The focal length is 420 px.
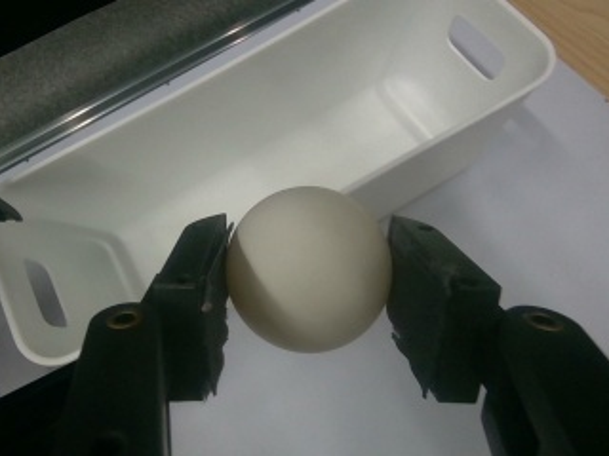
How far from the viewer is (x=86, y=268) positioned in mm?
251

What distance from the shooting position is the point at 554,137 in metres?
0.29

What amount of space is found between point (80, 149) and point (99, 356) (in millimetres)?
176

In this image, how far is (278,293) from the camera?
0.279 ft

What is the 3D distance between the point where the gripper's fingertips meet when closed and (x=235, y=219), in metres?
0.18

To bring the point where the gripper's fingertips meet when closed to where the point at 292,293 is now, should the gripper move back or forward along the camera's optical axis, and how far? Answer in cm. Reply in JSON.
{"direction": "back", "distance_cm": 2.9}

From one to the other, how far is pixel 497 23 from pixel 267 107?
5.17 inches

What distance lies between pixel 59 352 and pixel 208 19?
49.93 inches

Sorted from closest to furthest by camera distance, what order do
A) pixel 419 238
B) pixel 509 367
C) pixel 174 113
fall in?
1. pixel 509 367
2. pixel 419 238
3. pixel 174 113

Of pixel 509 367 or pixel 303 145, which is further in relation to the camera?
pixel 303 145

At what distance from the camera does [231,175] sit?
292 mm

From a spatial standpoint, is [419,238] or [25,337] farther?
[25,337]

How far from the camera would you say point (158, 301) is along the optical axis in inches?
2.76

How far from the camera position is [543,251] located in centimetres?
27.1

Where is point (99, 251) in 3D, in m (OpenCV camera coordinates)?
(-0.140, 0.016, 0.270)

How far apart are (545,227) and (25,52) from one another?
1.51 meters

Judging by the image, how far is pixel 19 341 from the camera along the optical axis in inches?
6.43

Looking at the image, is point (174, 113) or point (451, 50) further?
point (451, 50)

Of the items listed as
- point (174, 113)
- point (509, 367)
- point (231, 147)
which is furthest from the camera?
point (231, 147)

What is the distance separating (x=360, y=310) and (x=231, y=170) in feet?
0.73

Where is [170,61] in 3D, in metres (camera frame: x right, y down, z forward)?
(-0.398, -0.493, 1.189)

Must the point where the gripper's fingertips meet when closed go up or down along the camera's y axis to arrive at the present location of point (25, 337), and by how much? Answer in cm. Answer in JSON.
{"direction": "down", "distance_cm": 4.1}

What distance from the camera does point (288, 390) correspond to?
9.72 inches

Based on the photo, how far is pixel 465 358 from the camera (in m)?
0.07

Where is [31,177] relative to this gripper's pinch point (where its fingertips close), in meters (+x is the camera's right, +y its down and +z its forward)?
(-0.138, -0.032, 0.086)

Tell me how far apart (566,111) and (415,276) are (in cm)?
28.3

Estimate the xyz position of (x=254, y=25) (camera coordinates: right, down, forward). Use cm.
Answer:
(-15.1, -60.0, 121.0)
